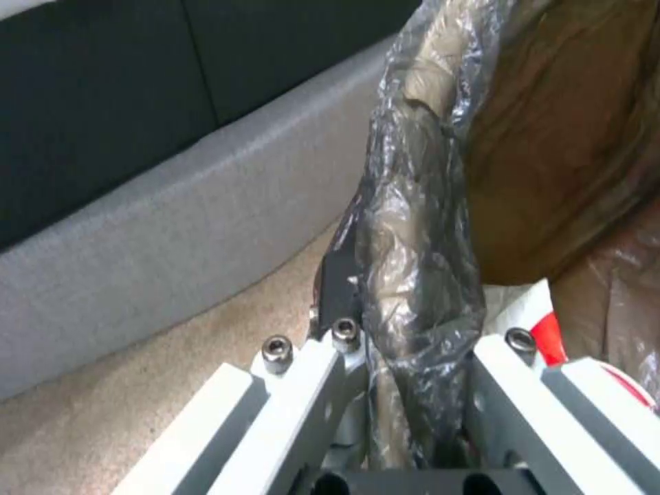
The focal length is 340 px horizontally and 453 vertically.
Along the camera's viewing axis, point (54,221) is 31.8cm out.
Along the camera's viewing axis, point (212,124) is 37.1cm out.
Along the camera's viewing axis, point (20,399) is 41.9cm out.
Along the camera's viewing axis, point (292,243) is 50.3cm out.
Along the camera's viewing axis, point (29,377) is 40.8cm out.
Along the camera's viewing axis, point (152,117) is 32.7cm out.
